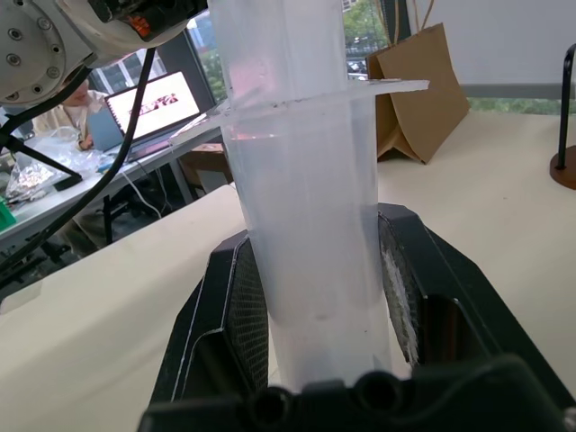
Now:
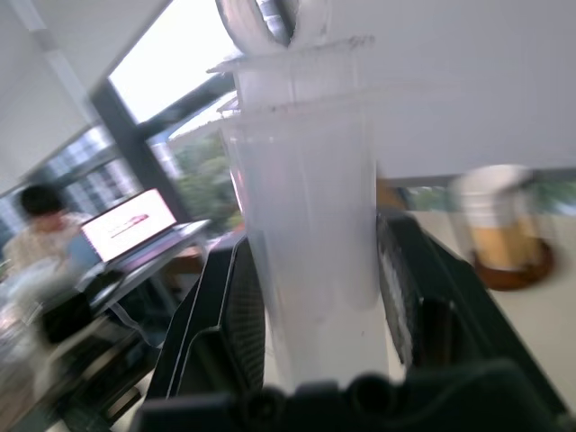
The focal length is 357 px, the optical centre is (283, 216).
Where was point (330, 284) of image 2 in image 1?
moved
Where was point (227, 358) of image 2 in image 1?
on the gripper
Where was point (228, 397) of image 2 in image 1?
on the gripper
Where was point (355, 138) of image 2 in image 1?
moved
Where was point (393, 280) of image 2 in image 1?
on the gripper
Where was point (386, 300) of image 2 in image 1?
on the gripper
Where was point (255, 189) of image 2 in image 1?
moved
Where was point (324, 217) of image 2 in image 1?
moved
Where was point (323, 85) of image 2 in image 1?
moved
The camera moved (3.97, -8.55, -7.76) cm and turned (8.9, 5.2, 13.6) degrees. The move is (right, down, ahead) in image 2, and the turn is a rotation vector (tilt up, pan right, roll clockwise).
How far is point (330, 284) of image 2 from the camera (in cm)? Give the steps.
In image 1: it moved, so can't triangulate
Depth by eye ≈ 8.9 cm
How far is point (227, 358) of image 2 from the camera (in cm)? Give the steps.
In image 1: it moves with the camera, so can't triangulate
Depth by eye ≈ 6.4 cm
